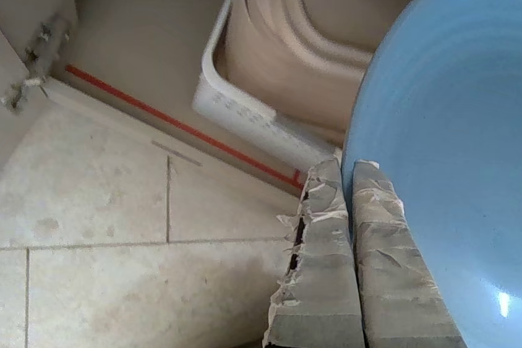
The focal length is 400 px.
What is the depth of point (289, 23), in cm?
29.7
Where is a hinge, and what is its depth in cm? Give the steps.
Location: (52, 36)
Edges: (10, 112), (61, 17)
Apparent size = √((61 − 10)² + (112 − 17)²) = 108 px
True size ≈ 11.1 cm
Distance from the camera = focal length × true size ÷ apparent size = 400 × 11.1 ÷ 108 = 41.1 cm
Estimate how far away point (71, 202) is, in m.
0.563
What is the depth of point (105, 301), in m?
0.585
